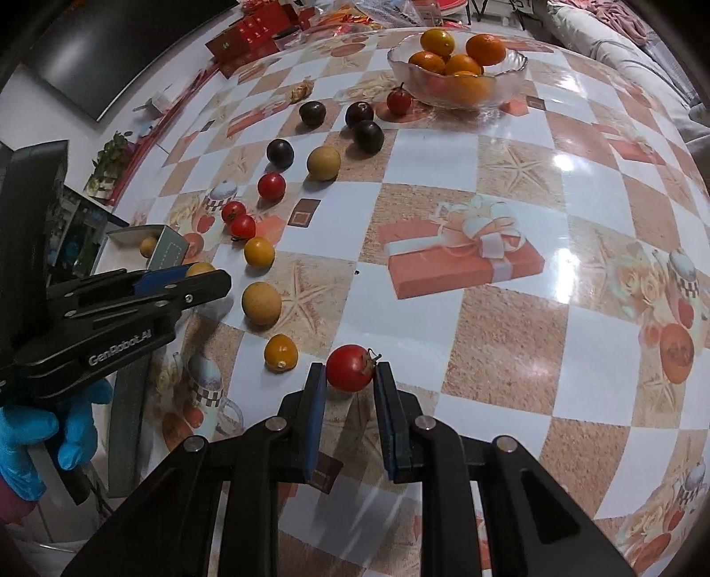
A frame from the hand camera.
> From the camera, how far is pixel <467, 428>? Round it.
approximately 12 cm
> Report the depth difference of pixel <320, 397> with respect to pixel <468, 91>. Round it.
approximately -5 cm
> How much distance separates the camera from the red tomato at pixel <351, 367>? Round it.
approximately 11 cm
